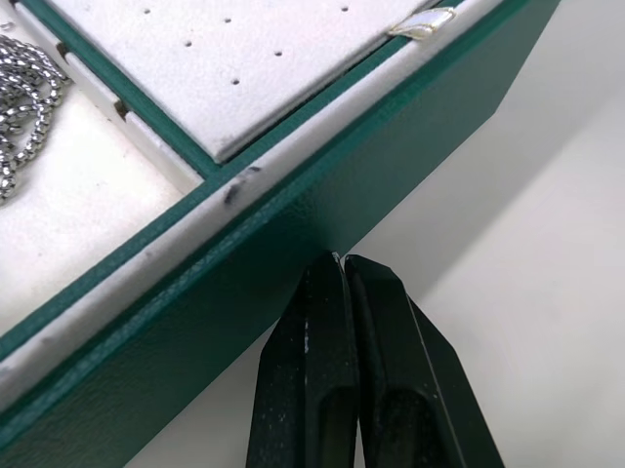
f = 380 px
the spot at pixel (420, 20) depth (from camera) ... 3 inches
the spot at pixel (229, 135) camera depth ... 3 inches
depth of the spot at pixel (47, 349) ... 2 inches
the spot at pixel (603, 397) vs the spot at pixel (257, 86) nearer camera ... The spot at pixel (257, 86)
